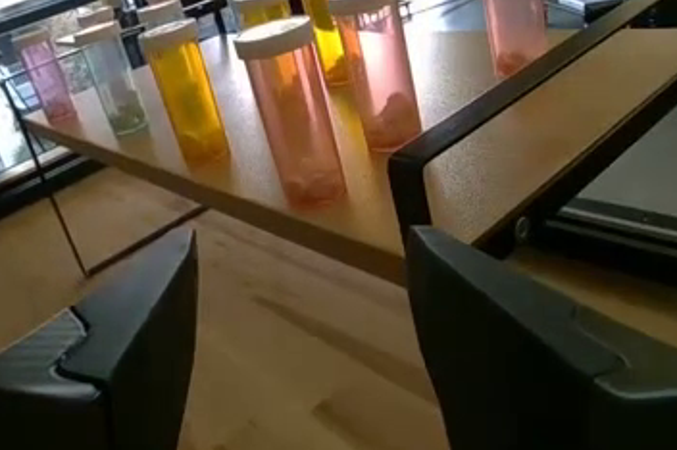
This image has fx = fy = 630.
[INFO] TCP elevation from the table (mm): 39
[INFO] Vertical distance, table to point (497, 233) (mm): 0
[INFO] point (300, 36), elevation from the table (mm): 57
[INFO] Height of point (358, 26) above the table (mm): 50
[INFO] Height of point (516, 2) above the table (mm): 36
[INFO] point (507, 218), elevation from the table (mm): 0
